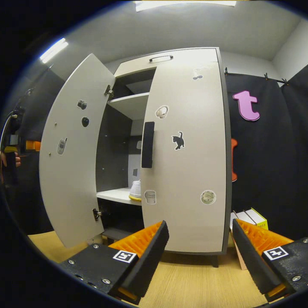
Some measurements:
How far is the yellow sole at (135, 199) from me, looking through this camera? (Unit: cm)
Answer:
~45 cm.
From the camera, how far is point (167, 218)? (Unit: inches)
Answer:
~15 in.
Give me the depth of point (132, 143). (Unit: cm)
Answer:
~81 cm.
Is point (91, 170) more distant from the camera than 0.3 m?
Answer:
Yep.
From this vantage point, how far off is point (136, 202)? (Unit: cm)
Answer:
~46 cm.
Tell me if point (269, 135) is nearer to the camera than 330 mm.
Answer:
Nope.
